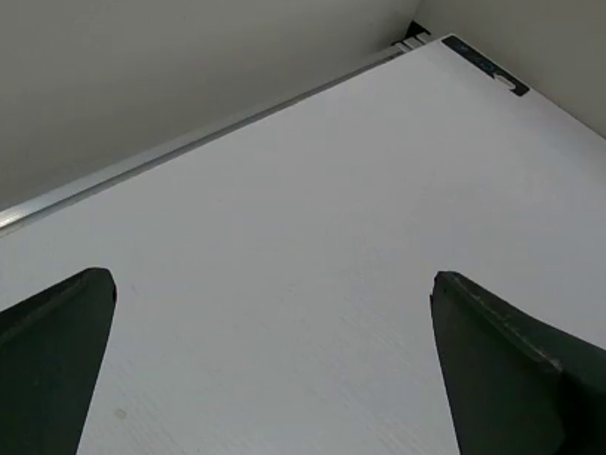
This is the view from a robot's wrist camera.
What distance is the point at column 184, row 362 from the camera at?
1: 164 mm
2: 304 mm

2

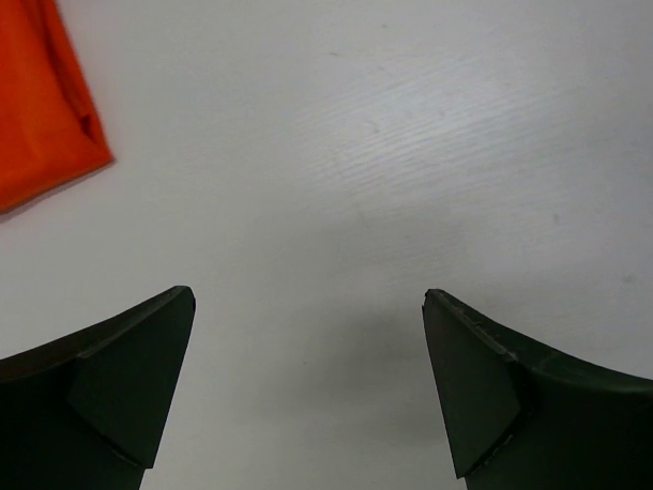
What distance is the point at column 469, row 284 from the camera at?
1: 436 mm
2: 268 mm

2

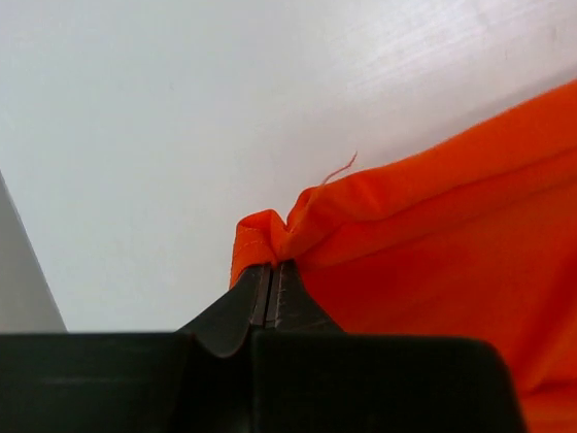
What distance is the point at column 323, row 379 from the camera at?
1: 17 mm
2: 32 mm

2

